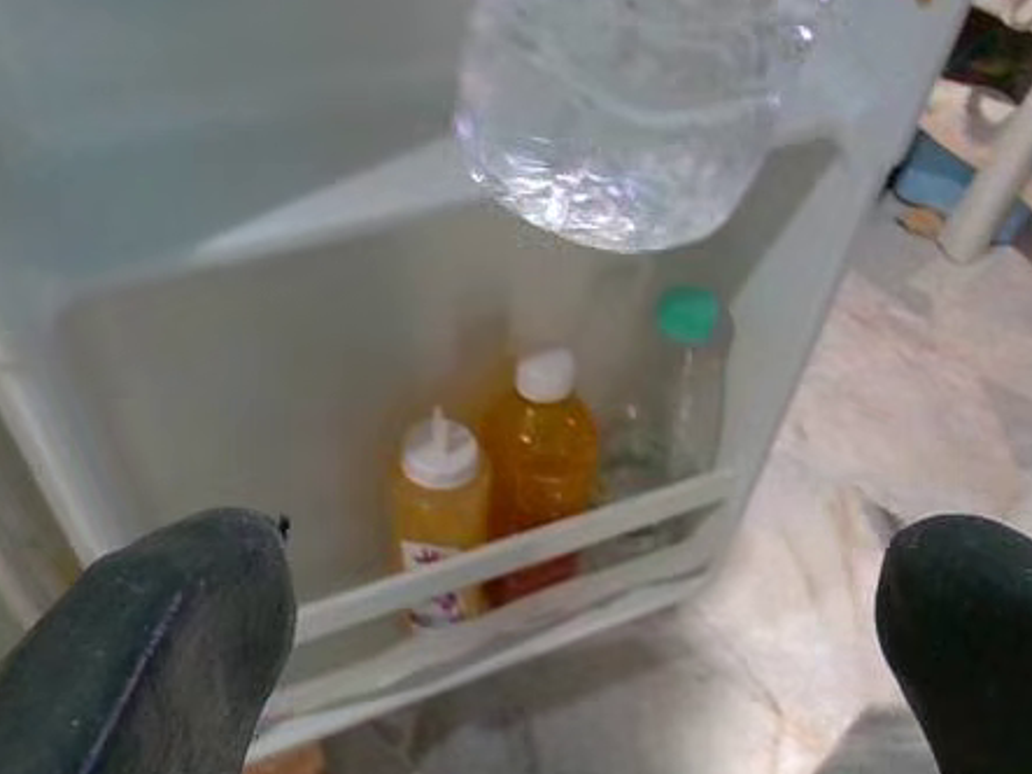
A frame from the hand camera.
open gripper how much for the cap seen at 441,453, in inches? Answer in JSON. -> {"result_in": 1.6}
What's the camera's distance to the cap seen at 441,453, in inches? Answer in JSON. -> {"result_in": 18.9}
